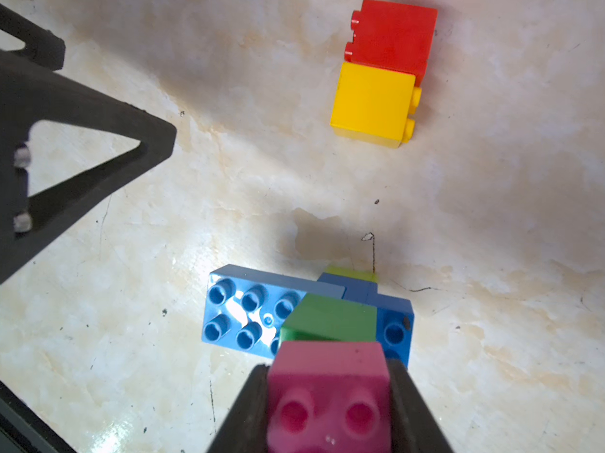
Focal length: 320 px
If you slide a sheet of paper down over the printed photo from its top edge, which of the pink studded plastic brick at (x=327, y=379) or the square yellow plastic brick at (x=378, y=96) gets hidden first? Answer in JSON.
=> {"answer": "the square yellow plastic brick"}
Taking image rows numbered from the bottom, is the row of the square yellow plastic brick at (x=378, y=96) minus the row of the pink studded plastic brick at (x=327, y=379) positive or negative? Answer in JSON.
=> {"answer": "positive"}
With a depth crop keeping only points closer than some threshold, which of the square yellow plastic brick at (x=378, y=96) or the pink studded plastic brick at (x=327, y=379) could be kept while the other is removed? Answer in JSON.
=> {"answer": "the pink studded plastic brick"}
